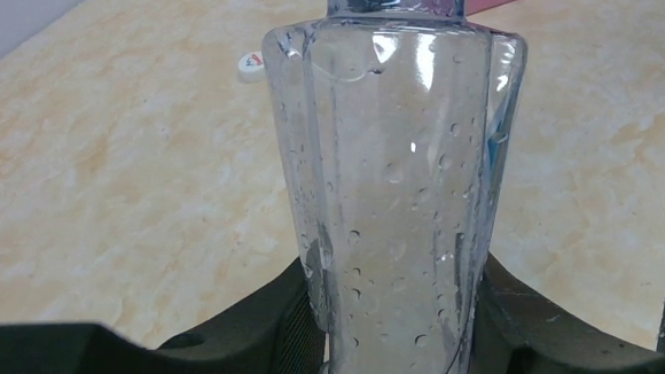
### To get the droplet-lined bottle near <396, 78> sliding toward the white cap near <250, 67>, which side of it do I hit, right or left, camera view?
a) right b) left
a

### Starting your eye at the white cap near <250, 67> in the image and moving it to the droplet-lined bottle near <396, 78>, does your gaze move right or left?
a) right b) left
a

